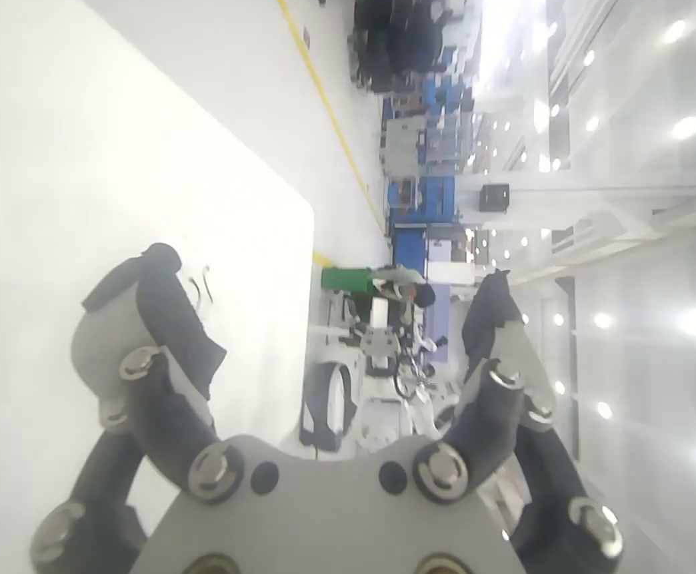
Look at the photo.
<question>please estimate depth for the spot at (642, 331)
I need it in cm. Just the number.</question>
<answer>442.1</answer>
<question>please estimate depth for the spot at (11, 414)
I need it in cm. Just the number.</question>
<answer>22.8</answer>
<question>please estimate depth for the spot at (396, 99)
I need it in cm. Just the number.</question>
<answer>515.1</answer>
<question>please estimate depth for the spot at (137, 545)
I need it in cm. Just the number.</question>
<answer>6.6</answer>
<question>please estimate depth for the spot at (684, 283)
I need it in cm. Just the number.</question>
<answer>396.2</answer>
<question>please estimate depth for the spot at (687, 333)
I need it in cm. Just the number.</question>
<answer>385.2</answer>
